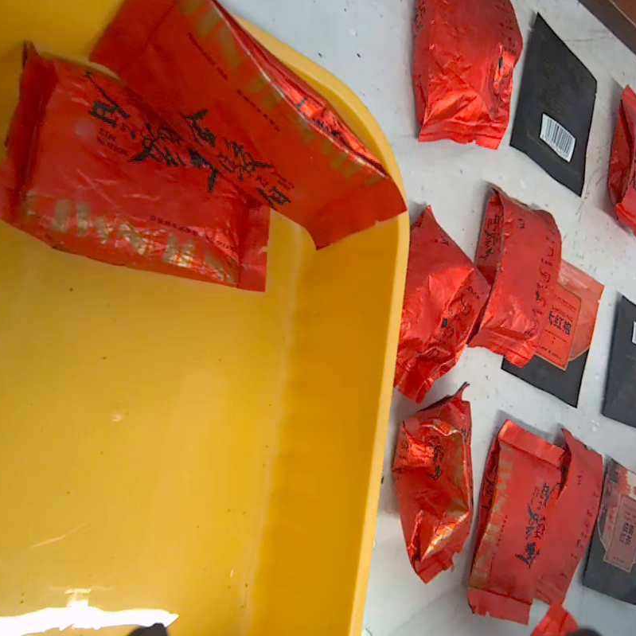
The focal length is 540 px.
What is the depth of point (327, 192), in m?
0.210
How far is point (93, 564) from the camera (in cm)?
20.2
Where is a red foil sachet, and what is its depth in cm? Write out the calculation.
Location: (466, 18)
Edge pixels: (414, 48), (519, 57)
Size in the image = √((519 - 414)² + (57 - 48)²) = 105 px
Physical size ≈ 5.7 cm
Depth = focal length × physical size / size in the image = 540 × 5.7 / 105 = 29.3 cm
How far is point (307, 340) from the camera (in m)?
0.242
